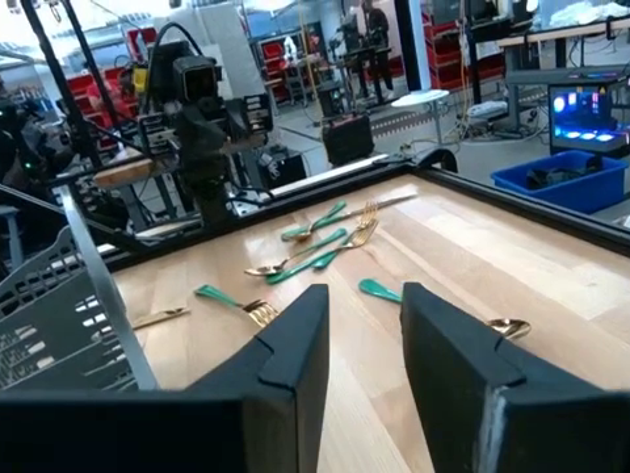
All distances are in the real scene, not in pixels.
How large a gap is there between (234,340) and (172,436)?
0.427m

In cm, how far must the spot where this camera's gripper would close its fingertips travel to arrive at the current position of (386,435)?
22.2

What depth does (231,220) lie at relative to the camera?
29.63 inches

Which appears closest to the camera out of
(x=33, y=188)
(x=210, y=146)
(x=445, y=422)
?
(x=445, y=422)

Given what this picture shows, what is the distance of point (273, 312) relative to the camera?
46.4 centimetres

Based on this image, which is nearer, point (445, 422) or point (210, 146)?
point (445, 422)

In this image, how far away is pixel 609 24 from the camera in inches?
103.27

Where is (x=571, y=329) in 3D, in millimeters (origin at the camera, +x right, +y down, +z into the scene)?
(206, 74, 338)

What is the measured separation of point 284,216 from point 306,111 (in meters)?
4.588

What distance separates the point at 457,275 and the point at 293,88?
194.88 inches

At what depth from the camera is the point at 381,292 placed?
45.2 centimetres

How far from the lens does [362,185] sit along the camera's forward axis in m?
0.798

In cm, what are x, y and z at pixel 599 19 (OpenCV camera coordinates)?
(185.8, -141.9, 273.6)

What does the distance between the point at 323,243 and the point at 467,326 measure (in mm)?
529

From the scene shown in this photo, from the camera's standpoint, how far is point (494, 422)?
60 millimetres

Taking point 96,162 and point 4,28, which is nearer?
point 96,162

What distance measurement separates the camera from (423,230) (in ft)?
1.864

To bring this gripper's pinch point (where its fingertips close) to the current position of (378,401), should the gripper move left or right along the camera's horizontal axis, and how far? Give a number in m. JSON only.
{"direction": "right", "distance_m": 0.035}

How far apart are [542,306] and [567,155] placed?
2.539 meters

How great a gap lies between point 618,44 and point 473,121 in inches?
54.78

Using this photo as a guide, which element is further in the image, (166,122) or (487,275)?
(166,122)

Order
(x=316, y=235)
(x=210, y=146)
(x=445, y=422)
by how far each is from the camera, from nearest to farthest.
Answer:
(x=445, y=422)
(x=210, y=146)
(x=316, y=235)

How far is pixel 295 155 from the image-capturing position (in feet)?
8.290

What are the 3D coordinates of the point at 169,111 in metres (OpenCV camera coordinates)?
(-0.189, -0.164, 0.563)

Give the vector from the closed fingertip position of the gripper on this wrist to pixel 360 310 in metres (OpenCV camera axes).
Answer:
(0.033, 0.057, 0.327)

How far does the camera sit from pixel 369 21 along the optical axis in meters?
4.837

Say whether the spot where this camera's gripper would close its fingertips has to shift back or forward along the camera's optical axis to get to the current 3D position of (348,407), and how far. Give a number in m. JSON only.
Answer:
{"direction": "forward", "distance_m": 0.216}
